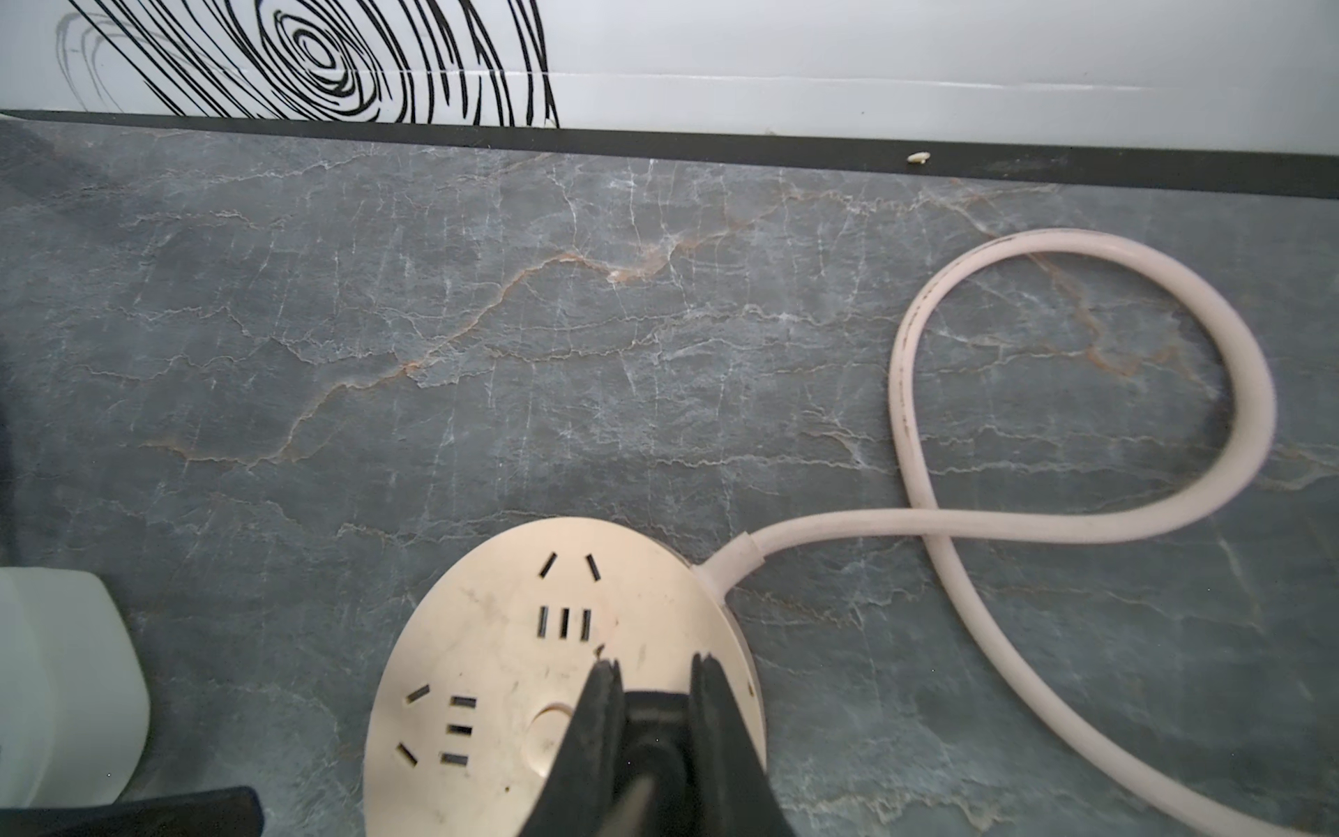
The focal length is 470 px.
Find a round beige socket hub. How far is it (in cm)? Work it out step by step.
Pixel: (569, 591)
Endpoints: (370, 721), (733, 619)
Size in the image = √((733 − 370)² + (721 − 619)²) = 377 px
Actual size ≈ 10.5 cm
Distance = focal length × actual size / size in the image = 470 × 10.5 / 377 = 13.1 cm
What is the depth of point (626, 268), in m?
0.20
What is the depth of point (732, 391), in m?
0.17
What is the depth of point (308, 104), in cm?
30.2
